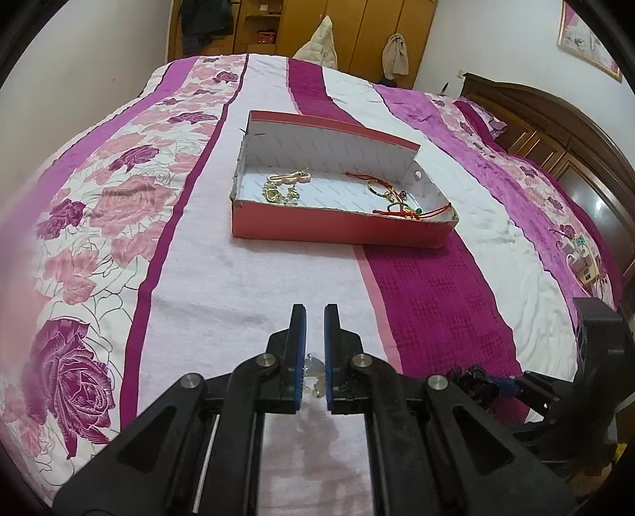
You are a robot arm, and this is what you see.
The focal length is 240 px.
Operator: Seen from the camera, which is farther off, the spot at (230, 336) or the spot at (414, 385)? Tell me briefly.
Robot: I think the spot at (230, 336).
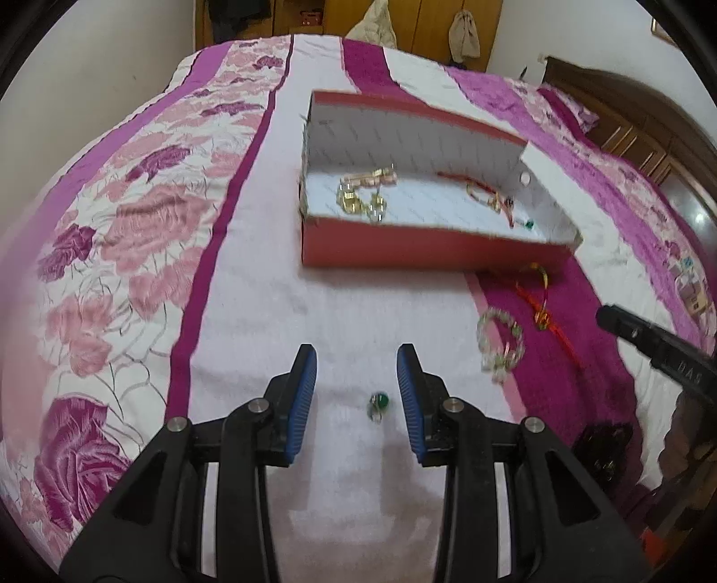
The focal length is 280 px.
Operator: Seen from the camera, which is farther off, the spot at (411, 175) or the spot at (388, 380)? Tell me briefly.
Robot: I think the spot at (411, 175).
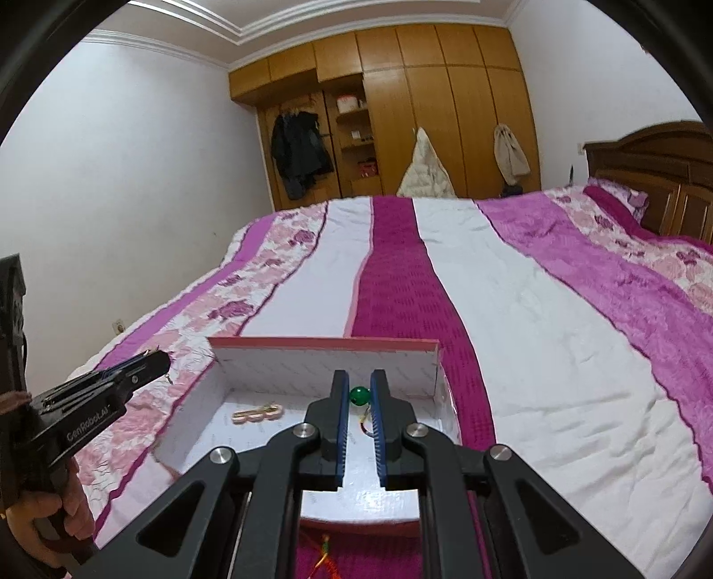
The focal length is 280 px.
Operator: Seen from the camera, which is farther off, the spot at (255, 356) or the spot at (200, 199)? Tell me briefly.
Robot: I think the spot at (200, 199).
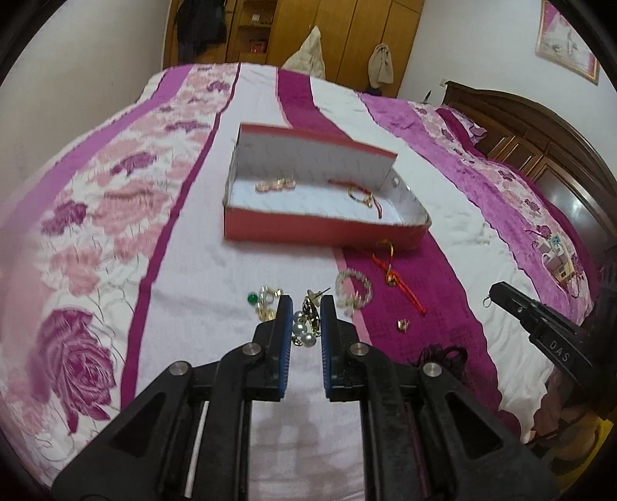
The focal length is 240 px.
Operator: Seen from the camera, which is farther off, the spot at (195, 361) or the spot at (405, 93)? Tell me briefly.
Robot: I think the spot at (405, 93).
